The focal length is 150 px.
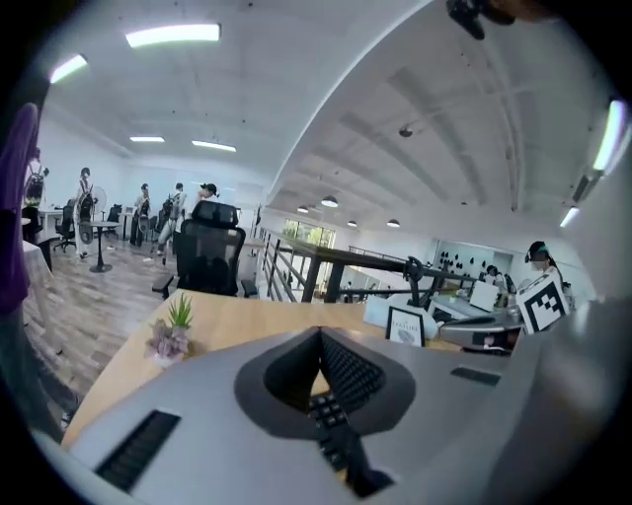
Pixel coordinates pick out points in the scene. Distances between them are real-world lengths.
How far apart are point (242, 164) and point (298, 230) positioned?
13.111 ft

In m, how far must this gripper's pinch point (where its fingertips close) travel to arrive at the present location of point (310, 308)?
0.557

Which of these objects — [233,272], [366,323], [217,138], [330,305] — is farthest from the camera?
[217,138]

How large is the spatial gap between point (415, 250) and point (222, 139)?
841.9 centimetres

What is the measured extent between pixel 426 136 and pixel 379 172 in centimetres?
199.2

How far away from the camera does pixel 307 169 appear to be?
4.924 metres

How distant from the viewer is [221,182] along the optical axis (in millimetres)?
4188

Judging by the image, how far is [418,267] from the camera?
0.835m

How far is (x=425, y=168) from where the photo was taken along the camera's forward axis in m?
3.316

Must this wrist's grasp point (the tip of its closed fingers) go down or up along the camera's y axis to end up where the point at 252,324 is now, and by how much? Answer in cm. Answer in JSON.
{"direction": "down", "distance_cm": 17.3}

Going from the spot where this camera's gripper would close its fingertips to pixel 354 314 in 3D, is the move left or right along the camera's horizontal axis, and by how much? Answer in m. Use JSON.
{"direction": "right", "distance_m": 0.166}

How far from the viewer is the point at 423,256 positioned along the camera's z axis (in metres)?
5.666

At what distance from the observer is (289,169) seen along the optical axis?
2.407 meters

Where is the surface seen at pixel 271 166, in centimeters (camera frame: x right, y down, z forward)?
(-158.6, -303.5, 461.9)

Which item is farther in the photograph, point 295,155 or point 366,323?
point 295,155

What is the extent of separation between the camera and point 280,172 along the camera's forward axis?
8.516 ft

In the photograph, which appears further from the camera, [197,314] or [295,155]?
[295,155]

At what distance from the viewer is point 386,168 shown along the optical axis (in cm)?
391.3

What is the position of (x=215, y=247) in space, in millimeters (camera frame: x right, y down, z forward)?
(-800, -49, 1047)

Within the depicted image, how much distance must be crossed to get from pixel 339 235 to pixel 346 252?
24.818 feet

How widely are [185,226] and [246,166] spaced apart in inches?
180.12

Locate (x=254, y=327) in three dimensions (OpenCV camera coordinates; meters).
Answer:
(-0.191, 0.230, 0.408)

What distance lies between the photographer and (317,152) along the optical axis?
3.932m

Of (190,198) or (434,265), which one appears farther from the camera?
(434,265)

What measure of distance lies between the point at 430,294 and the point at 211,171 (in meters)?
6.152

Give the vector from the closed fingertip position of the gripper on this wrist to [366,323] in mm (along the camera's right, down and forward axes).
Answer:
(208, 249, 478)

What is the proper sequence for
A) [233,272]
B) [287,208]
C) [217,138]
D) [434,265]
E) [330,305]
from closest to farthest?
[330,305] → [233,272] → [217,138] → [434,265] → [287,208]
